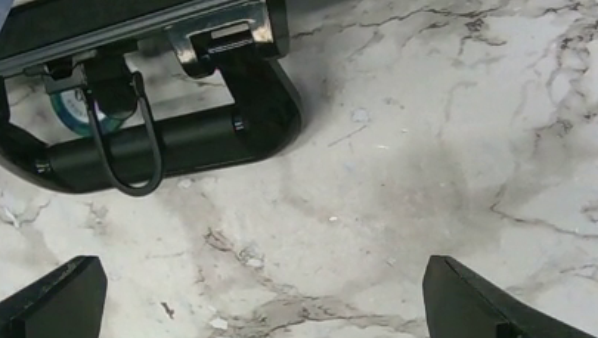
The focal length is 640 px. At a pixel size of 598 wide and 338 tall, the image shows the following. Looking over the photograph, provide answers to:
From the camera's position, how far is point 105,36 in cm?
20.9

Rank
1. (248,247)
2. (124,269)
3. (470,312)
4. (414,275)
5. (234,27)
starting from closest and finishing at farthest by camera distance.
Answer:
(470,312) < (234,27) < (414,275) < (248,247) < (124,269)

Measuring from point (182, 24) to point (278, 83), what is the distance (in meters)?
0.038

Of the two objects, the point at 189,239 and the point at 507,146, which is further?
the point at 189,239

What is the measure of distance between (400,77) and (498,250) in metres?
0.074

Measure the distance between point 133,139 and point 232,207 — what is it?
0.050 meters

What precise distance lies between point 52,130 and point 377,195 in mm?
152

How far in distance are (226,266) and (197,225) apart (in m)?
0.022

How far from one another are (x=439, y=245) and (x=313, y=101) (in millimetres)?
74

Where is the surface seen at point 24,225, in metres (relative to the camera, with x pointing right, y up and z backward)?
(-0.136, -0.028, -0.313)

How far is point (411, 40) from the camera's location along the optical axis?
0.231 metres

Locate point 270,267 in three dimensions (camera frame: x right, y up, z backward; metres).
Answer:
(-0.012, -0.043, -0.275)

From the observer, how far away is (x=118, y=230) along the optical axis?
29.5cm

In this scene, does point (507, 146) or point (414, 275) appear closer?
point (507, 146)

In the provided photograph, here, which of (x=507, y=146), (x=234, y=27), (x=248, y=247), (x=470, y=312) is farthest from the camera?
(x=248, y=247)

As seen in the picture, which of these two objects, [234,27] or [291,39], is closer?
[234,27]

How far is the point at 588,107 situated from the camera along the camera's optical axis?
218 millimetres

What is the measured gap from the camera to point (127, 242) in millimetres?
295

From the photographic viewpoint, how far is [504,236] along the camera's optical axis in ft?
0.784

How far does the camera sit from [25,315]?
10.5 cm

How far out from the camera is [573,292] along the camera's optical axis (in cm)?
23.6

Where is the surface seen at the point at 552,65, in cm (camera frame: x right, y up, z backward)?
(8.6, 3.5, -21.8)

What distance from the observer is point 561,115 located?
8.72 inches
